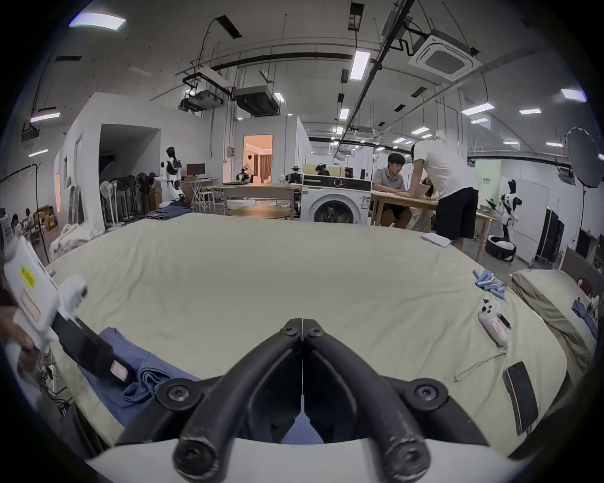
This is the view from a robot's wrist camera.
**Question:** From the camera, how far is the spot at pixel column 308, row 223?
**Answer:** 1026 mm

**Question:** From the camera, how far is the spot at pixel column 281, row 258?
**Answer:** 553 mm

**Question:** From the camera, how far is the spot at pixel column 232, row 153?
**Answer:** 5761 mm

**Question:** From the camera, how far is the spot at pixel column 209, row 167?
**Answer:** 5393 mm

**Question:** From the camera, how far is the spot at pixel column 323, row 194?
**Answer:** 1440 mm

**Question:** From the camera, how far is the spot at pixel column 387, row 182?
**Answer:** 2078 mm

